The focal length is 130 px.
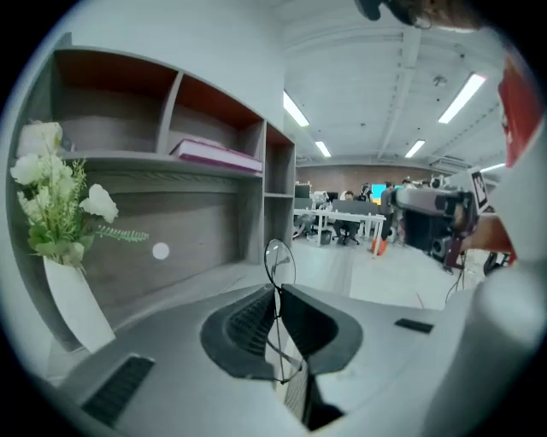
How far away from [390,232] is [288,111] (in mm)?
3390

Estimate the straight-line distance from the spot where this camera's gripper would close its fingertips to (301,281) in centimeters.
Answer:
35.0

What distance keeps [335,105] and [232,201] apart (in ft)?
9.656

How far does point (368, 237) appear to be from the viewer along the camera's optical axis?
3.054 m

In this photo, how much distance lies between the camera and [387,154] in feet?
10.747

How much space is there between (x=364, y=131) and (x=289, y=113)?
223.0 centimetres

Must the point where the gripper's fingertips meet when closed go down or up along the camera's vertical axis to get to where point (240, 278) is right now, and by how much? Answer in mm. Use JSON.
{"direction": "down", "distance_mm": 157}

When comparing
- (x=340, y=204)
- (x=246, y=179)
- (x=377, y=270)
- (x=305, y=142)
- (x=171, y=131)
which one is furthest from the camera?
(x=305, y=142)

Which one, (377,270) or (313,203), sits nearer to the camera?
(377,270)

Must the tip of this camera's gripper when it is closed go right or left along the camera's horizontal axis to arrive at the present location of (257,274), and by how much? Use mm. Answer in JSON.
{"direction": "left", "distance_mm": 70}

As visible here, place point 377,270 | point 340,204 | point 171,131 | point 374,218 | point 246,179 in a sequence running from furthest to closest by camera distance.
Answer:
1. point 340,204
2. point 374,218
3. point 377,270
4. point 246,179
5. point 171,131

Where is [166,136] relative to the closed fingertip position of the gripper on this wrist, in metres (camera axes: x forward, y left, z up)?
(0.075, 0.225, 0.218)

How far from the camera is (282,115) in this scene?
0.715 meters

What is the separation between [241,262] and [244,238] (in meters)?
0.105

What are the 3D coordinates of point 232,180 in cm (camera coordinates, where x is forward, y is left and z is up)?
(47.2, 16.1, 14.8)

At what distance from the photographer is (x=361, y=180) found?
4.089m

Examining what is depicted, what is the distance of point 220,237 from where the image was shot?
0.477 m

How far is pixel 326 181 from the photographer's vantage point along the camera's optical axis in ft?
15.169

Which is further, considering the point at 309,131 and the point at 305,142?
the point at 305,142

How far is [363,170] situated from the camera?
13.089 ft

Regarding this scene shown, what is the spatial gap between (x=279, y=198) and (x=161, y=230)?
1.825 feet

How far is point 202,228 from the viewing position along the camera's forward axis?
1.343 ft

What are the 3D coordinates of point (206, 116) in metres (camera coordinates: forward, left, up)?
(0.338, 0.232, 0.349)

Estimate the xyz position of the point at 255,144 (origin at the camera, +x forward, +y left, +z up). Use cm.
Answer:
(43.0, 6.8, 27.2)

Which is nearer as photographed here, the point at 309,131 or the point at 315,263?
the point at 315,263

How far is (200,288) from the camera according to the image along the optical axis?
1.101 ft

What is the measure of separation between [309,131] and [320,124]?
45.6 cm
